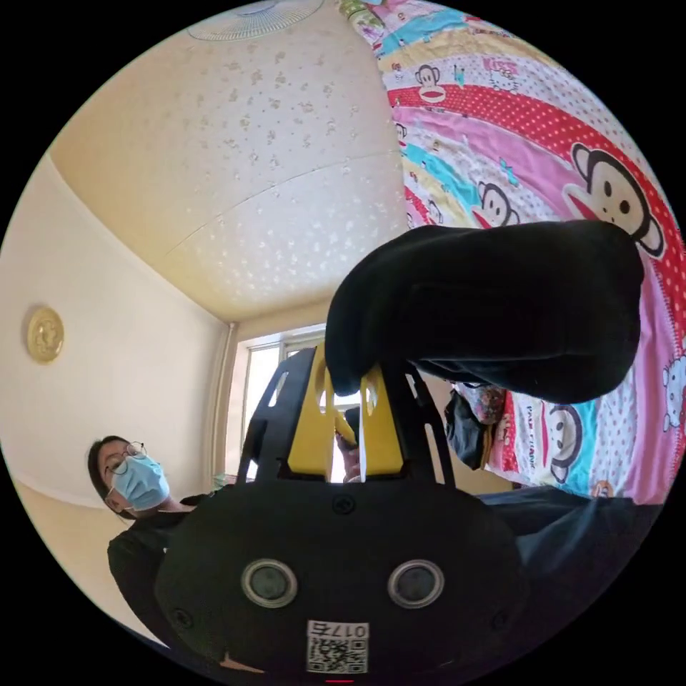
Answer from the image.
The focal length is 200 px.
| proximity winner the spot at pixel (271,232) vs the spot at pixel (341,524) | The spot at pixel (341,524) |
| the spot at pixel (166,329) camera range | 1.5 meters |
| the spot at pixel (306,293) distance from lens | 1.9 meters |
| more distant of the spot at pixel (298,230) / the spot at pixel (216,434) | The spot at pixel (216,434) |
| the spot at pixel (339,257) depth | 1.5 meters |
